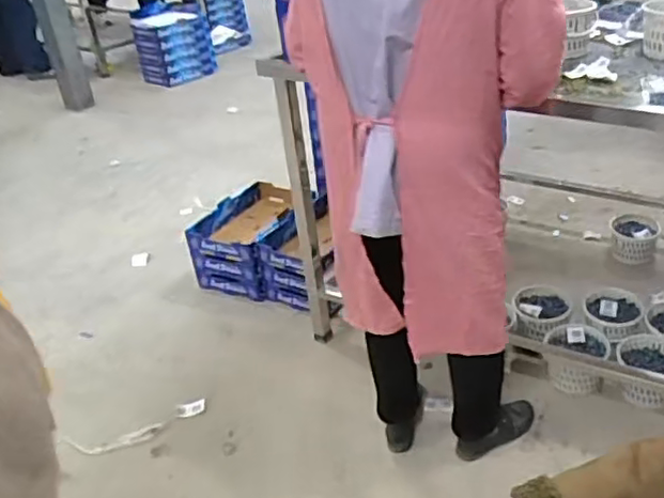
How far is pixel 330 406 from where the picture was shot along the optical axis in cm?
169.8

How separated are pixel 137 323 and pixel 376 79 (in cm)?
134.5

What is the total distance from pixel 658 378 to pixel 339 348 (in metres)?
0.859

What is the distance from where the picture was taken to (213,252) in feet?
6.974

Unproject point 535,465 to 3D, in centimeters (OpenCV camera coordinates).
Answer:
(47.0, 49.7, 149.8)

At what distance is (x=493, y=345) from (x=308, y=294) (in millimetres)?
816

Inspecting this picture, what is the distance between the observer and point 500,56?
1.050 meters

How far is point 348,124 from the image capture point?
3.988 ft

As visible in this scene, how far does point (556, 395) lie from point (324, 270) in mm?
716

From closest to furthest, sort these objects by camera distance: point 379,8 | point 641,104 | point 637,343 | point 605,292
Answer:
point 379,8 < point 641,104 < point 637,343 < point 605,292

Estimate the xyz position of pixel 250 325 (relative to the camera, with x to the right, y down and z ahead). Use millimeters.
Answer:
(-219, 217, 2049)

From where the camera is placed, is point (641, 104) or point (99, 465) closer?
point (641, 104)

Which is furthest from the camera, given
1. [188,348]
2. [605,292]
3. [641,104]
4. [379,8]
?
[188,348]

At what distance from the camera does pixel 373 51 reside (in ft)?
3.563

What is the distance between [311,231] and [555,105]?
1.037 m

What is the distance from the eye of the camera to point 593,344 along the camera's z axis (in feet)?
5.350

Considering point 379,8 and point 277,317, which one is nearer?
point 379,8

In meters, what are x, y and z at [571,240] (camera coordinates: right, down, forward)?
(0.834, -0.026, 2.196)

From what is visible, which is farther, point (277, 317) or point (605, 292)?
point (277, 317)

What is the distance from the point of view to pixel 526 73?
3.538ft

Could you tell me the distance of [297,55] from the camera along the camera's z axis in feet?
4.116

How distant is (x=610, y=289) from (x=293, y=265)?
0.938m

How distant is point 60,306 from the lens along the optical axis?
250.0cm
